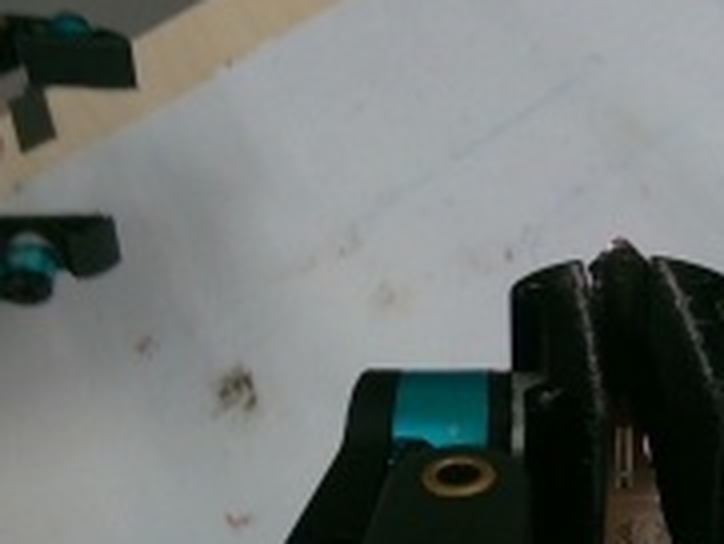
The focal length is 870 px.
Query: I'd like the distance from the camera to the point at (414, 138).
Result: 424 millimeters
Query: distance camera the point at (58, 242)
Result: 302 millimeters
Query: Can you tell me whether the point at (302, 450) or the point at (18, 130) is closer to the camera?
Result: The point at (302, 450)
Query: What's the z-distance of the point at (422, 46) from the camera?
Result: 455 millimeters
